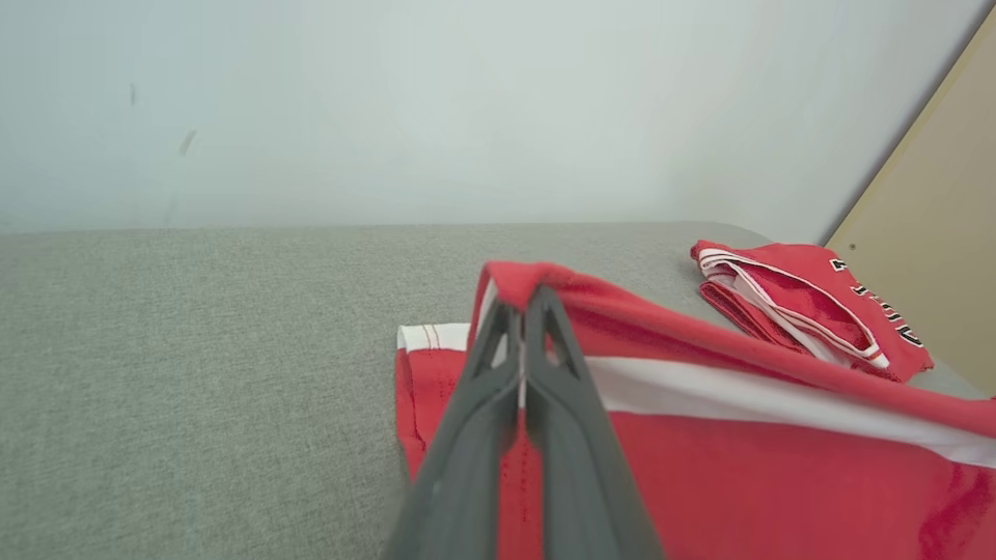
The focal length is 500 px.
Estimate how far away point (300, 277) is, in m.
0.277
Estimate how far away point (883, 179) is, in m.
1.011
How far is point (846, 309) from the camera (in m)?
0.382
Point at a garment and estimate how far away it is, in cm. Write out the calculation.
Pixel: (786, 291)
Opposite edges: (694, 259), (916, 336)
Span in the image = sqrt((916 - 694)^2 + (336 - 259)^2) = 235 px
Real span ≈ 20.5 cm
Distance = focal length * real span / span in the image = 500 * 20.5 / 235 = 43.6 cm
